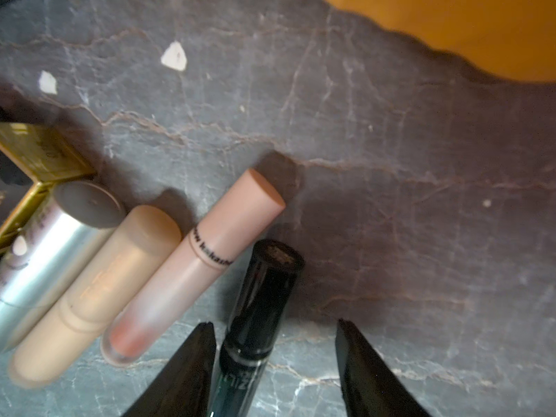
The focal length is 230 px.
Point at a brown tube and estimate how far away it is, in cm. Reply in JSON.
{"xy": [144, 240], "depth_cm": 8.2}
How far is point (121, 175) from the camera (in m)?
0.09
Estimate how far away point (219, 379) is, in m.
0.09
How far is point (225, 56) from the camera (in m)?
0.08
